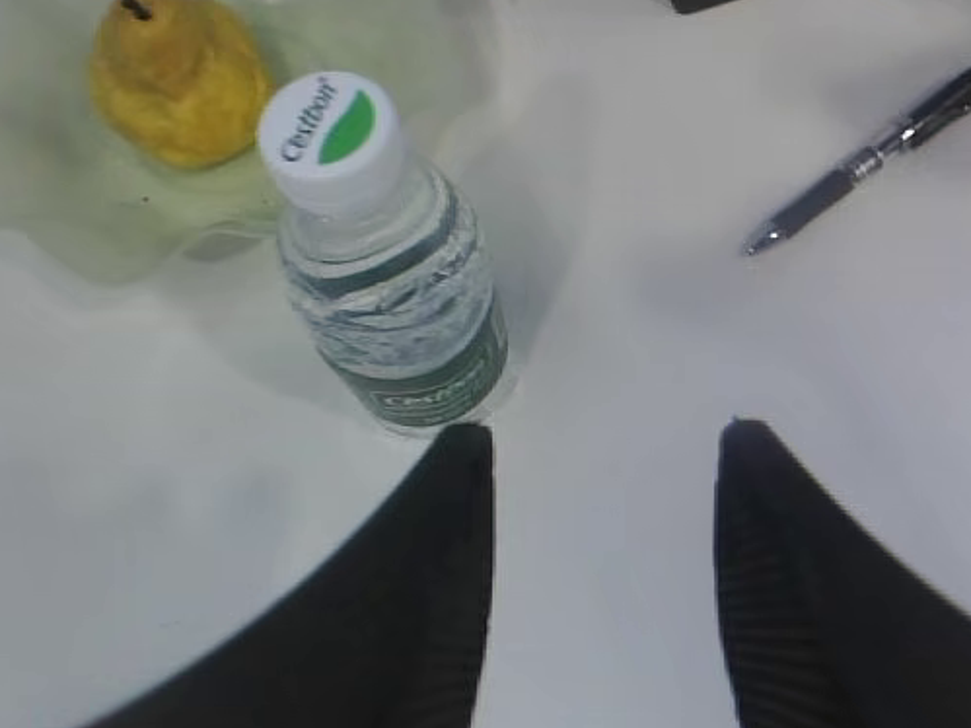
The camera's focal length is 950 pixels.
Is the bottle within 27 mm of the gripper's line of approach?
nope
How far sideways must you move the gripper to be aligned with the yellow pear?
162 mm to the left
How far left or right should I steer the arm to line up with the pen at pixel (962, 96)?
159 mm to the right
